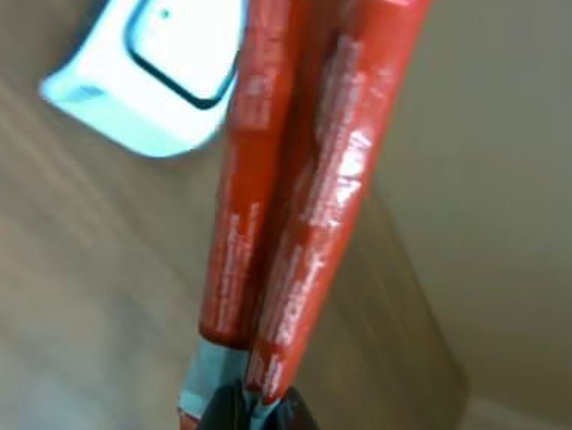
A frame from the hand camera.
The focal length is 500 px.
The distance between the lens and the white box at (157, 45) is 26.4 cm.
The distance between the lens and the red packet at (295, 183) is 8.0 cm.
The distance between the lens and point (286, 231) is 8.1 cm.
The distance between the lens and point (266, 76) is 8.0 cm.
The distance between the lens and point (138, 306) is 34.5 cm.
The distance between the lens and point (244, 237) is 8.6 cm.
